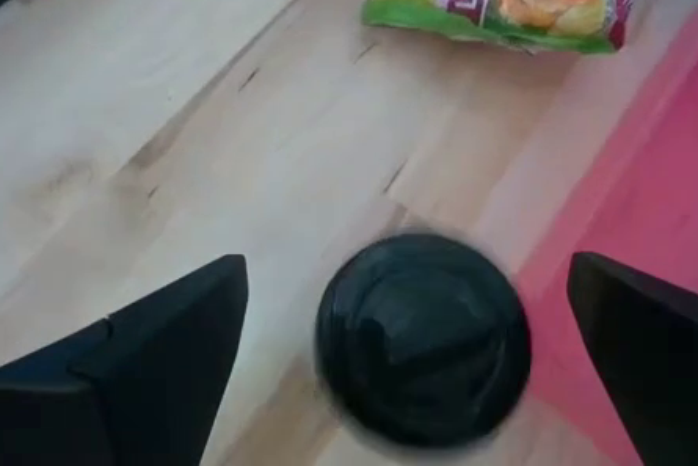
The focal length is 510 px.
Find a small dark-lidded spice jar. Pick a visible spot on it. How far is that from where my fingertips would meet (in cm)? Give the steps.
Where the fingertips would meet: at (417, 278), depth ≈ 11.0 cm
Small dark-lidded spice jar: at (422, 336), depth ≈ 9.7 cm
Forward = object depth - fingertip depth = 9.7 - 11.0 = -1.3 cm
Right of the fingertips ≈ 0.0 cm
Down from the fingertips ≈ 0.9 cm
Total distance = √(forward² + right² + down²) = √((-1.3)² + 0.0² + 0.9²) = 1.6 cm
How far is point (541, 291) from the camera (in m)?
0.214
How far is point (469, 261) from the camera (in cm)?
10.6
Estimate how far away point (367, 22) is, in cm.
23.6
